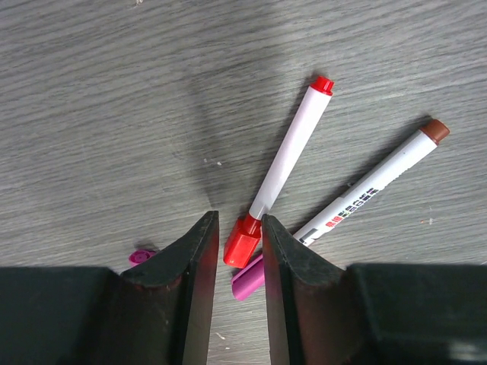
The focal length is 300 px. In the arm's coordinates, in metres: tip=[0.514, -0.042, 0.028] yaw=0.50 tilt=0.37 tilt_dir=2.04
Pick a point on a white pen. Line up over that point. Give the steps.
White pen: pixel (289, 160)
Going straight down, the gripper lands at: (239, 208)
Offset right in the image ≈ 0.022 m
Offset up in the image ≈ 0.032 m
Image right, in the arm's axes = (cos(yaw), sin(yaw)) = (cos(0.50), sin(0.50)) = (0.878, 0.479)
Image up, in the arm's axes = (-sin(yaw), cos(yaw)) = (-0.479, 0.878)
Move = offset right × image right + offset up × image up = 0.022 × (0.878, 0.479) + 0.032 × (-0.479, 0.878) = (0.004, 0.039) m
Target = tip + move = (0.514, -0.042) + (0.004, 0.039) = (0.518, -0.003) m
Distance to move = √(0.004² + 0.039²) = 0.039 m
Lined up before the move (within 0.02 m)? 0.039 ≥ 0.02, so no
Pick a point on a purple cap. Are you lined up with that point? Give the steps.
Purple cap: pixel (249, 280)
Going straight down, the gripper lands at: (239, 208)
Offset right in the image ≈ 0.007 m
Offset up in the image ≈ -0.046 m
Image right, in the arm's axes = (cos(yaw), sin(yaw)) = (cos(0.50), sin(0.50)) = (0.878, 0.479)
Image up, in the arm's axes = (-sin(yaw), cos(yaw)) = (-0.479, 0.878)
Move = offset right × image right + offset up × image up = 0.007 × (0.878, 0.479) + (-0.046) × (-0.479, 0.878) = (0.028, -0.037) m
Target = tip + move = (0.514, -0.042) + (0.028, -0.037) = (0.542, -0.079) m
Distance to move = √(0.028² + (-0.037)²) = 0.046 m
Lined up (within 0.02 m)? 0.046 ≥ 0.02, so no
